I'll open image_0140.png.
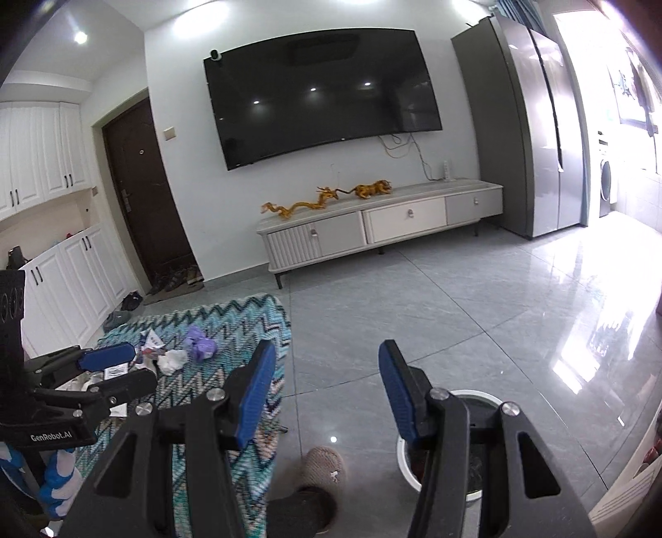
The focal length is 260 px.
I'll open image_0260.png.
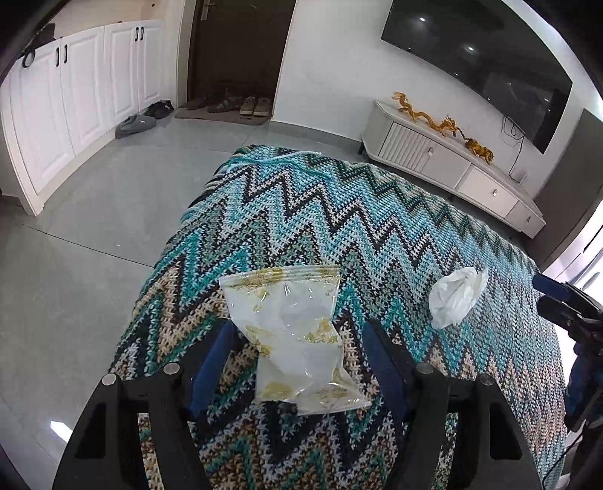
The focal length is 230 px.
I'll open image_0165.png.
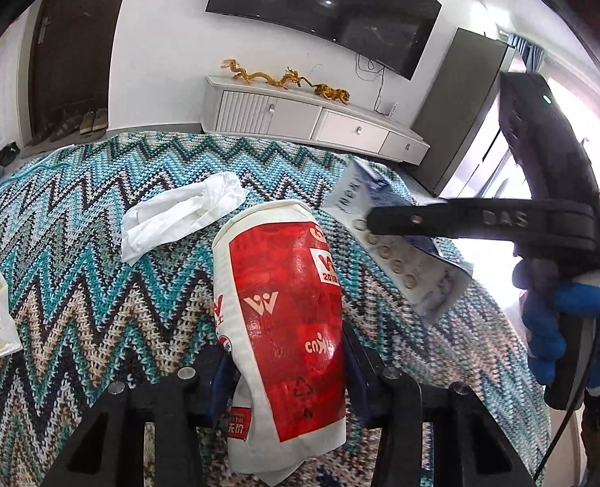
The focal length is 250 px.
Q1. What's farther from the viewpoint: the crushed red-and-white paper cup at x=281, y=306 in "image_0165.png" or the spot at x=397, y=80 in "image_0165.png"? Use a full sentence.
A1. Of the crushed red-and-white paper cup at x=281, y=306 in "image_0165.png" and the spot at x=397, y=80 in "image_0165.png", the one with the larger depth is the spot at x=397, y=80 in "image_0165.png".

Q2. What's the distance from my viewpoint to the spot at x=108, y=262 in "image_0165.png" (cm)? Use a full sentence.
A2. Relative to the camera, the spot at x=108, y=262 in "image_0165.png" sits at a depth of 12.4 centimetres.

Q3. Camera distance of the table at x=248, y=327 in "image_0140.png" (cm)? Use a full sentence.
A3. The camera is separated from the table at x=248, y=327 in "image_0140.png" by 46.2 centimetres.

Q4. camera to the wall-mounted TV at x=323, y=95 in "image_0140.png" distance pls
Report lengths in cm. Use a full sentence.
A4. The photo places the wall-mounted TV at x=323, y=95 in "image_0140.png" at a depth of 133.5 centimetres.

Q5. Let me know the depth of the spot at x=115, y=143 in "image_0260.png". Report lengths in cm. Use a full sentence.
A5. The spot at x=115, y=143 in "image_0260.png" sits 107.2 centimetres from the camera.

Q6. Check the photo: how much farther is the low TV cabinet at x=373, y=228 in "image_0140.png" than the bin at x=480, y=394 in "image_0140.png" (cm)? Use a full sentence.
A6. Subtracting the depth of the bin at x=480, y=394 in "image_0140.png" from that of the low TV cabinet at x=373, y=228 in "image_0140.png" gives 113.3 centimetres.

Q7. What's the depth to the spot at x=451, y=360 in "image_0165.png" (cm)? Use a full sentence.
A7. The spot at x=451, y=360 in "image_0165.png" appears at a camera distance of 15.7 centimetres.

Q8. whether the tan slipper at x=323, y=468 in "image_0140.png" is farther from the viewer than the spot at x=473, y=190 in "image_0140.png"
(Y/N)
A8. N

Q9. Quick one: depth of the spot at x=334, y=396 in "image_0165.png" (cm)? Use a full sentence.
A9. Looking through the camera, the spot at x=334, y=396 in "image_0165.png" is about 7.8 centimetres away.

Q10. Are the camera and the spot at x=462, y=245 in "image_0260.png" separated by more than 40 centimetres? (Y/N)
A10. N

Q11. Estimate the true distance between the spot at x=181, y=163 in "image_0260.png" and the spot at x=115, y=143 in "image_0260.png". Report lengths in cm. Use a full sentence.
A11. From the spot at x=181, y=163 in "image_0260.png" to the spot at x=115, y=143 in "image_0260.png" it is 73.1 centimetres.

